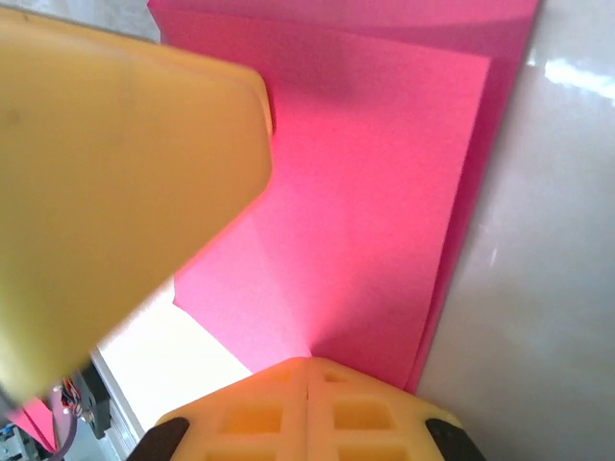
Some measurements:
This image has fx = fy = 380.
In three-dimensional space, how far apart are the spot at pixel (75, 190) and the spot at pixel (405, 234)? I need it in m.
Around 0.050 m.

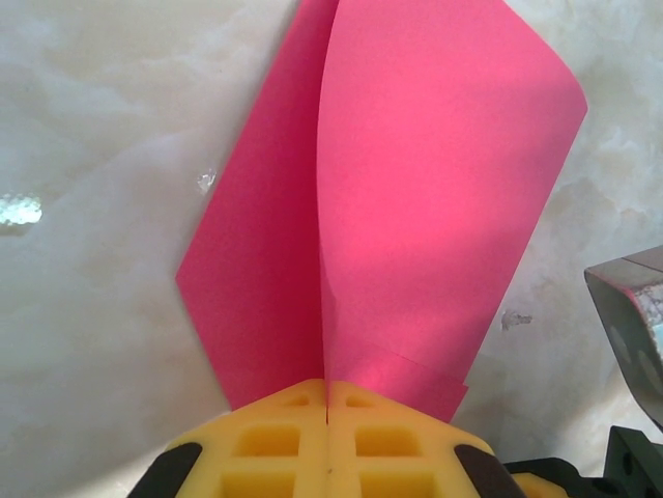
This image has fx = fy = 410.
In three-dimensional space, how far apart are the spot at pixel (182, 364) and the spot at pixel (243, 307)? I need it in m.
Around 0.018 m.

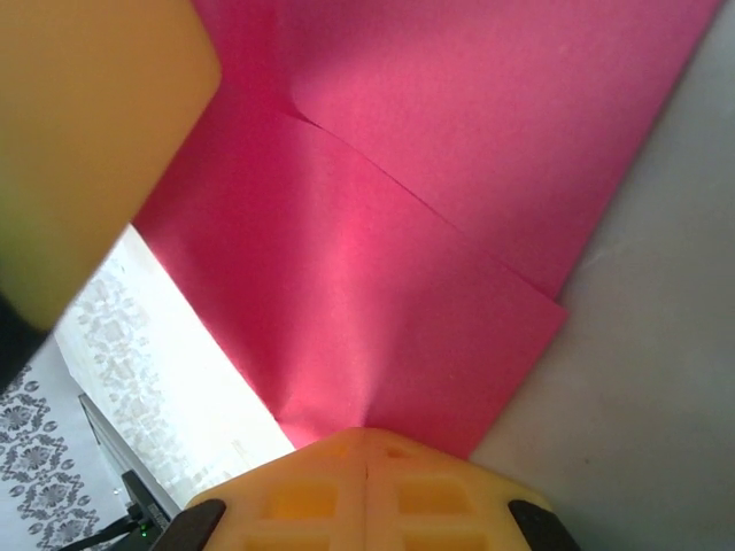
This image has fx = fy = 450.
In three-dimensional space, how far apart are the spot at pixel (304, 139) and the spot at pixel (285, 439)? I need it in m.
Around 0.088 m.

